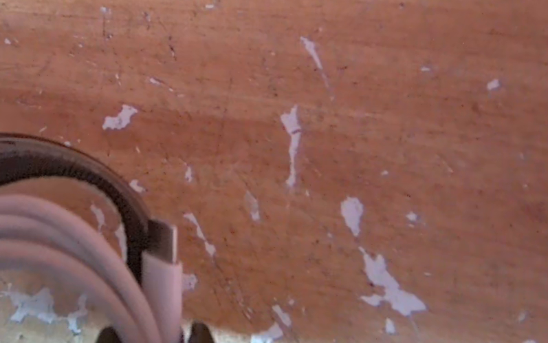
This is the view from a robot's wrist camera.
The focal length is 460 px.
**Question:** Guess how far the spot at pixel <417, 236> is from the lens. Answer in meters. Digits only.
**Answer:** 0.145

**Question:** I'd like to know the distance between the spot at pixel <491, 282> and the spot at pixel <410, 114>. Answer in meters. Digits only.
**Answer:** 0.045

**Question:** How far away from the viewer does the spot at pixel <410, 196> sit, in meters? Digits only.
**Answer:** 0.144

**Question:** what is distance of the spot at pixel <380, 202> to the camera
Answer in meters. Digits only.
**Answer:** 0.144

**Question:** Can you tell how far the spot at pixel <365, 253> is from the camera, in meters? Digits only.
**Answer:** 0.145

**Question:** the depth at the spot at pixel <491, 282>, in meters? Digits only.
**Answer:** 0.146

**Question:** Let me know the depth of the spot at pixel <410, 114>. Answer in meters. Digits only.
**Answer:** 0.142

